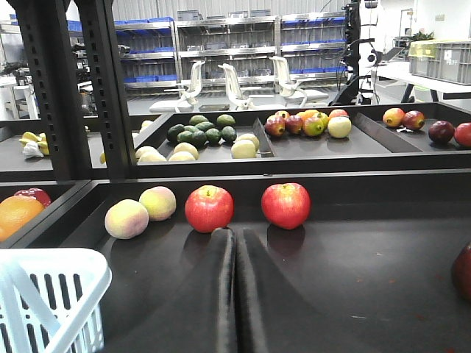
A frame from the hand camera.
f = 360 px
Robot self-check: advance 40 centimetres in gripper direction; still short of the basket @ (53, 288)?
no

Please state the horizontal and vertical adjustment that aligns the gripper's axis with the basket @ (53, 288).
left: 198 millimetres; down: 205 millimetres

